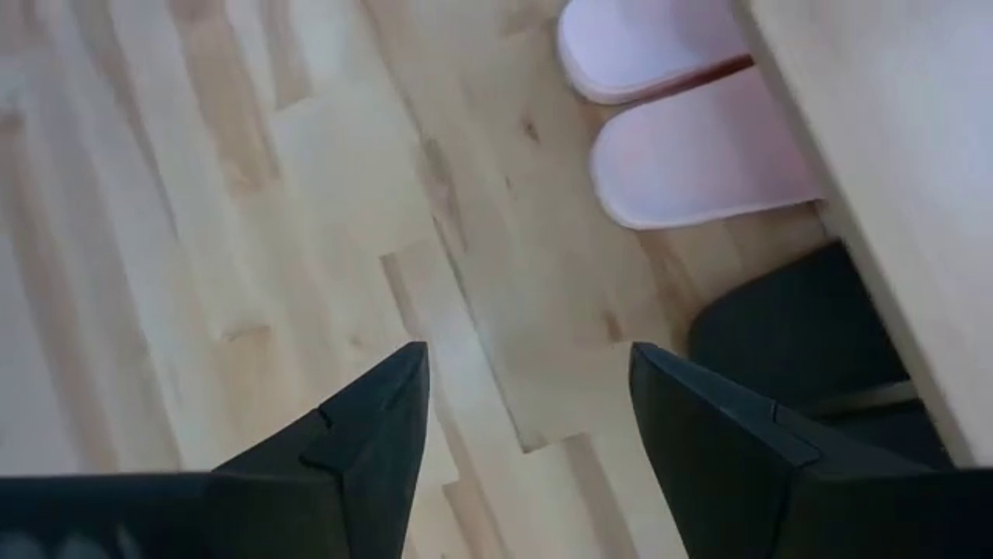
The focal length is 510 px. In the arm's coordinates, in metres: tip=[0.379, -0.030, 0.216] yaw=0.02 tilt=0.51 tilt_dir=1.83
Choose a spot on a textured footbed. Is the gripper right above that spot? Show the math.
Textured footbed: pixel (694, 157)
Where the gripper would land: (556, 350)
Offset right in the image ~ 0.087 m
Offset up in the image ~ 0.118 m
Image right, in the arm's axes = (cos(yaw), sin(yaw)) = (cos(0.02), sin(0.02)) = (1.000, 0.020)
Image up, in the arm's axes = (-sin(yaw), cos(yaw)) = (-0.020, 1.000)
Move = offset right * image right + offset up * image up = 0.087 * (1.000, 0.020) + 0.118 * (-0.020, 1.000) = (0.085, 0.120) m
New position = tip + move = (0.379, -0.030) + (0.085, 0.120) = (0.464, 0.090) m
Length of the move = sqrt(0.085**2 + 0.120**2) = 0.147 m
Lined up (within 0.02 m)? 0.147 >= 0.02, so no
